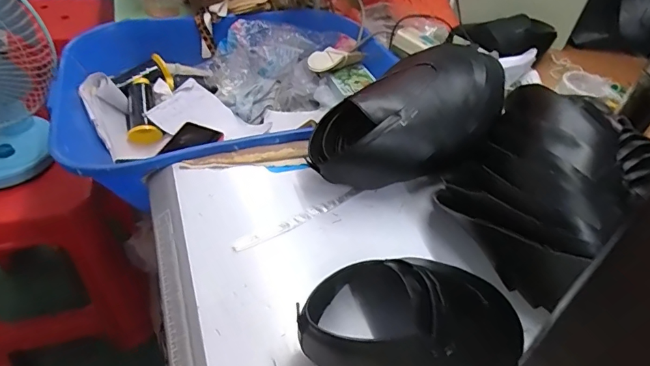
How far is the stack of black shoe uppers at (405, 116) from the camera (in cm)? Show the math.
Endpoints: (328, 182), (500, 63)
Actual size ≈ 28.8 cm
Size in the image = √((500 - 328)² + (182 - 63)²) = 209 px
Focal length ≈ 450 px
Depth = focal length × actual size / size in the image = 450 × 28.8 / 209 = 62.0 cm
